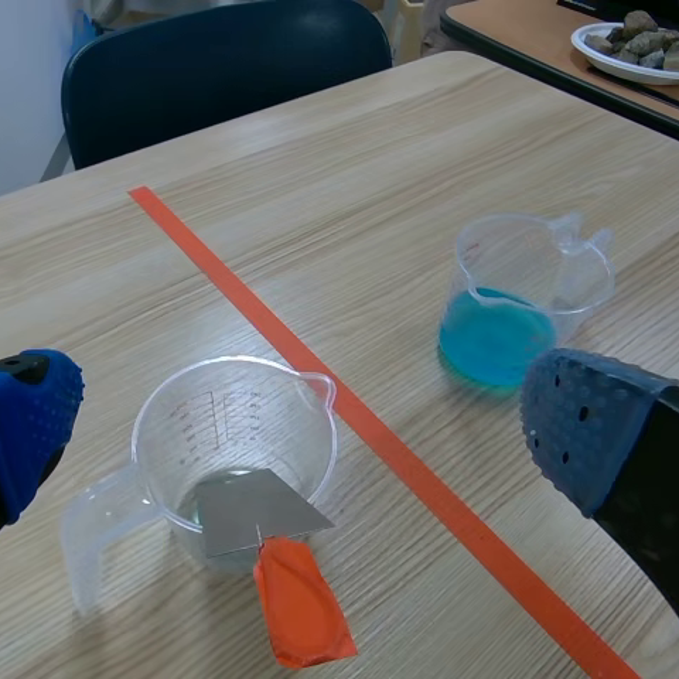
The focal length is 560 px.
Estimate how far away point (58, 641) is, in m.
0.274
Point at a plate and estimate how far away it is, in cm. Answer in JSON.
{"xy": [651, 77], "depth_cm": 67.0}
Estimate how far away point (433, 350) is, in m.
0.404
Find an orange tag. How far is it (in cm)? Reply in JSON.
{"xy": [304, 618], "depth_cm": 14.2}
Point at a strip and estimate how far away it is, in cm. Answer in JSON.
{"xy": [515, 576], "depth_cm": 29.8}
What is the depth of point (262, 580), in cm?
16.0
